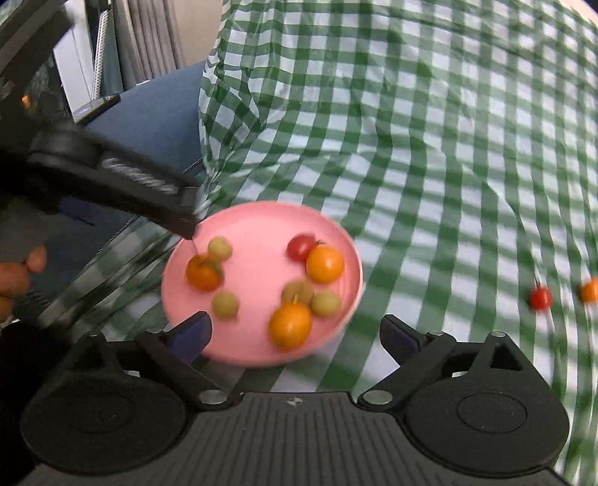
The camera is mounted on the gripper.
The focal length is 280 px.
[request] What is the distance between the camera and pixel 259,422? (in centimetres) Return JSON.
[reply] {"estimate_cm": 4.9}
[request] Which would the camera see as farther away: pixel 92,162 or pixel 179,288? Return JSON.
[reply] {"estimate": "pixel 179,288"}
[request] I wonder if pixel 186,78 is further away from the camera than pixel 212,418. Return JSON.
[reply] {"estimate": true}
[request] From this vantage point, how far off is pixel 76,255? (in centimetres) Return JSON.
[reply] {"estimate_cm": 23.8}
